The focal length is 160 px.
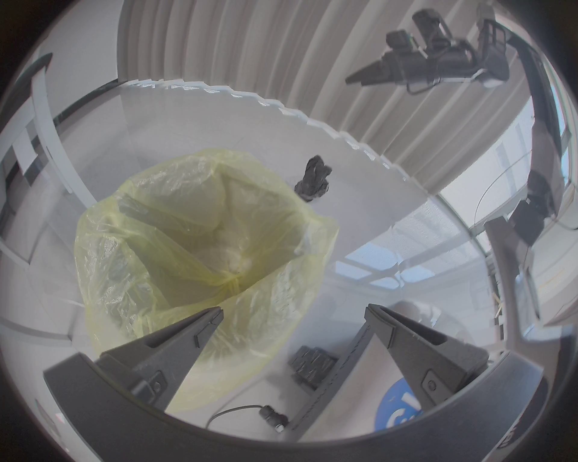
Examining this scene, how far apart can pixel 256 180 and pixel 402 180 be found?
52.40 inches

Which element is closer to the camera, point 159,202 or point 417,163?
point 159,202

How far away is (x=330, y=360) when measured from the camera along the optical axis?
0.208 metres

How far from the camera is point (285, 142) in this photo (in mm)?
705

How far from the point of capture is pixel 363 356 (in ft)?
0.476

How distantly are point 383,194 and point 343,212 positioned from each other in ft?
1.326

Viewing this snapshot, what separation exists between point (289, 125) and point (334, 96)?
37.3cm

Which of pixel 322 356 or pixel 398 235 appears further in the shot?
pixel 398 235

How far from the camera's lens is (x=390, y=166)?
3.397 ft

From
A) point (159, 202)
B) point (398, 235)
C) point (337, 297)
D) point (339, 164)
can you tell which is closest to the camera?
point (159, 202)

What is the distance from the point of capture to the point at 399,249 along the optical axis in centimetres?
63.0

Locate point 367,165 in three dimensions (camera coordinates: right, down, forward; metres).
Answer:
(0.508, -0.436, 0.926)

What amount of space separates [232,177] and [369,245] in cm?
55.8

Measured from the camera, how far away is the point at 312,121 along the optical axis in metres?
0.961

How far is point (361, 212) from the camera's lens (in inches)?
25.81

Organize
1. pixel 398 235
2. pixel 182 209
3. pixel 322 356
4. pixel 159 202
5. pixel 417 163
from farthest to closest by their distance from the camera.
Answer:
pixel 417 163 > pixel 398 235 > pixel 322 356 > pixel 182 209 > pixel 159 202

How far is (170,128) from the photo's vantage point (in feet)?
1.647

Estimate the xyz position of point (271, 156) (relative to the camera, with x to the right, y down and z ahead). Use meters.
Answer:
(-0.080, -0.310, 0.611)

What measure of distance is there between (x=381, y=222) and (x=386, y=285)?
1.011 feet

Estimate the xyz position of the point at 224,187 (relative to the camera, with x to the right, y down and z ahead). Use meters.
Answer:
(-0.087, -0.057, 0.192)

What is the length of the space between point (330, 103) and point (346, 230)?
888 mm

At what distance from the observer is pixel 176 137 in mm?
488

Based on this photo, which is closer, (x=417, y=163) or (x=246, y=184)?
(x=246, y=184)
